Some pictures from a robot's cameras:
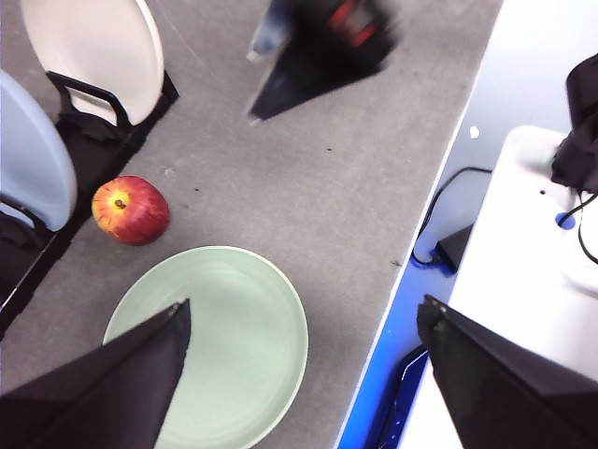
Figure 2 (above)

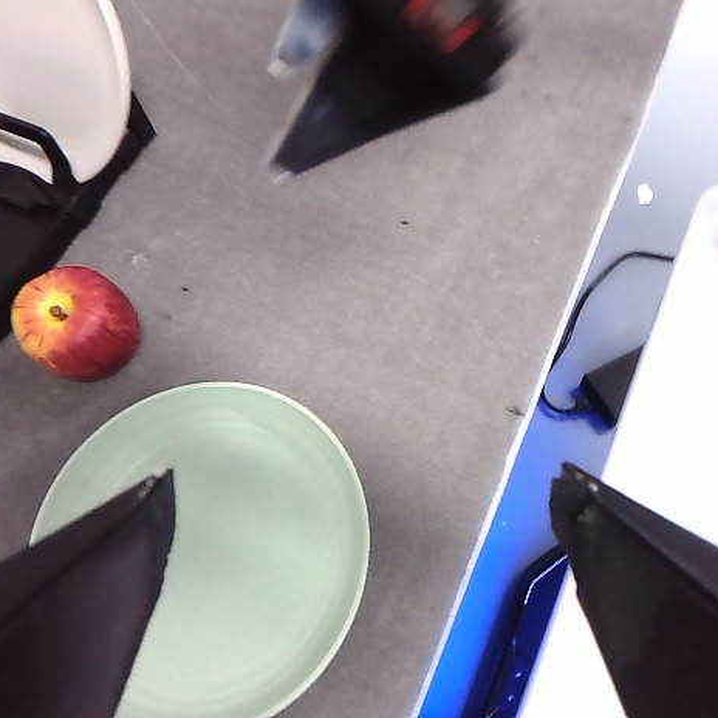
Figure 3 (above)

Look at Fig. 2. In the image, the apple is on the left.
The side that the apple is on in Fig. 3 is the left.
